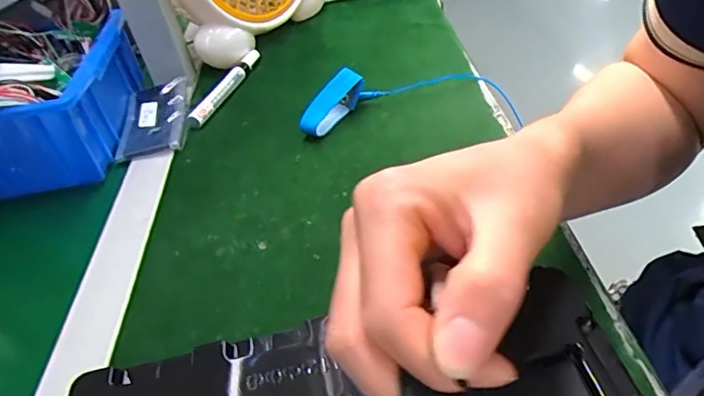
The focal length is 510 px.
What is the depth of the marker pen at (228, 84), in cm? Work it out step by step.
Edge pixels: (258, 51), (189, 126)
Real size parallel to the image plane ≈ 10.8 cm
Size in pixels = √((258 − 189)² + (126 − 51)²) = 102 px
Depth = focal length × real size / size in pixels = 510 × 10.8 / 102 = 54.0 cm
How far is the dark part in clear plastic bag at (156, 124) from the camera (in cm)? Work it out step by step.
Edge pixels: (185, 77), (117, 162)
Real size parallel to the image plane ≈ 10.8 cm
Size in pixels = √((185 − 117)² + (162 − 77)²) = 109 px
Depth = focal length × real size / size in pixels = 510 × 10.8 / 109 = 50.5 cm
